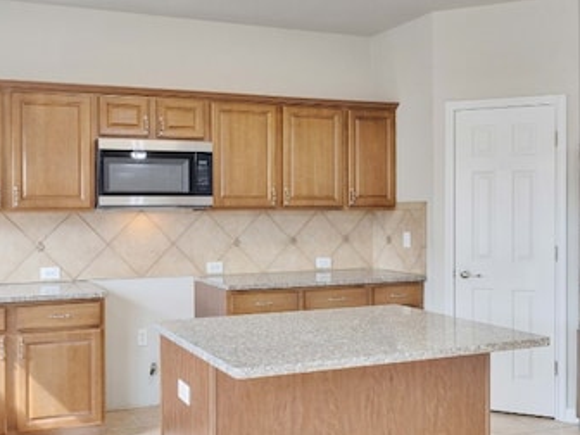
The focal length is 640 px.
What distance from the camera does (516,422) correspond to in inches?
171

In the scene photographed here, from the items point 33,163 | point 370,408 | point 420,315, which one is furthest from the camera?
point 33,163

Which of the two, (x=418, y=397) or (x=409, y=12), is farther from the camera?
(x=409, y=12)

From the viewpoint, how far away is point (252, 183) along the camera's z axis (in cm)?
441

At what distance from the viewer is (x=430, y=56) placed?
464 cm

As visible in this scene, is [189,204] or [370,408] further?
[189,204]

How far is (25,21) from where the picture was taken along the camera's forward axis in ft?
13.1

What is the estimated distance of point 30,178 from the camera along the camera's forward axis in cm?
368

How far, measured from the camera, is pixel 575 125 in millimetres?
4358

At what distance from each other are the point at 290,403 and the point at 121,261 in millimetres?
2336

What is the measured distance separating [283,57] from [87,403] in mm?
2871

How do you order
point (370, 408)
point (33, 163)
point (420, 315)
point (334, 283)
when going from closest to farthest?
point (370, 408) < point (420, 315) < point (33, 163) < point (334, 283)

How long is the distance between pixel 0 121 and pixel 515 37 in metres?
3.34

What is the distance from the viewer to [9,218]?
3913 mm

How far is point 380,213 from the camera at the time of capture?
203 inches

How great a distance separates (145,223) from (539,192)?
8.53ft

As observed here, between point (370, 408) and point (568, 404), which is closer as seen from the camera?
point (370, 408)

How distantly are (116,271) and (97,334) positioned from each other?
706mm

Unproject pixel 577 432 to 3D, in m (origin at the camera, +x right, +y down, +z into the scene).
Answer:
(1.72, 1.31, 4.18)

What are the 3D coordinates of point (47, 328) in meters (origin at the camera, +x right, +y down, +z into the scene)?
(-1.37, 0.63, 3.48)

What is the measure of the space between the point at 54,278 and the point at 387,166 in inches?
100.0

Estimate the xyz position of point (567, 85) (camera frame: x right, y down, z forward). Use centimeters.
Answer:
(174, -84, 437)

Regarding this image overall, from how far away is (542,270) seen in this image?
14.4ft
